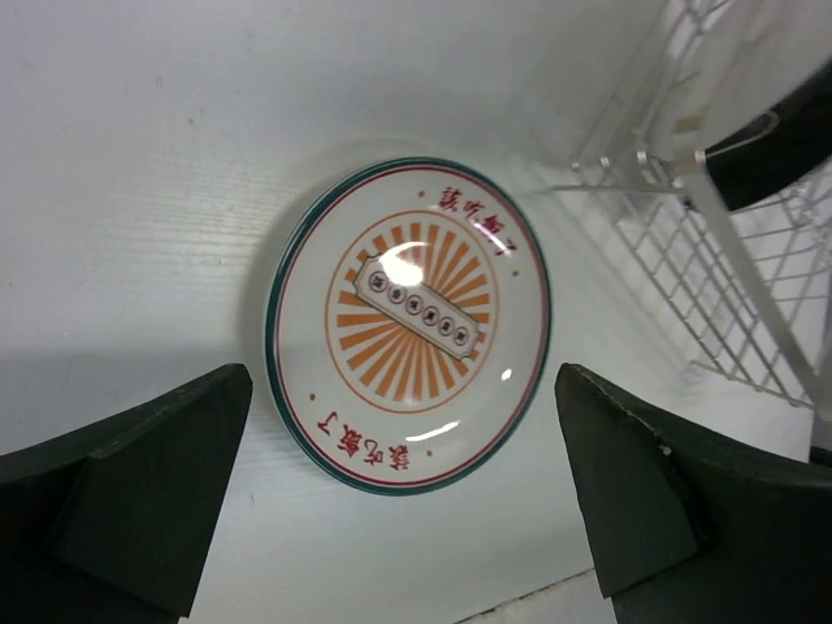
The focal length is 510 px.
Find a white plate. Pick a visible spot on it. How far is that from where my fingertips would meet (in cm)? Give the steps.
Where the fingertips would meet: pixel (399, 375), depth: about 14.9 cm
White plate: pixel (408, 317), depth: about 27.0 cm
Forward = object depth - fingertip depth = 27.0 - 14.9 = 12.1 cm
Right of the fingertips: about 0.0 cm
Down from the fingertips: about -1.7 cm
Distance = sqrt(forward^2 + right^2 + down^2) = sqrt(12.1^2 + 0.0^2 + (-1.7)^2) = 12.2 cm
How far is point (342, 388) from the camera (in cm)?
25.4
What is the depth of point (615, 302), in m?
0.379
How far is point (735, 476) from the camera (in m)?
0.066
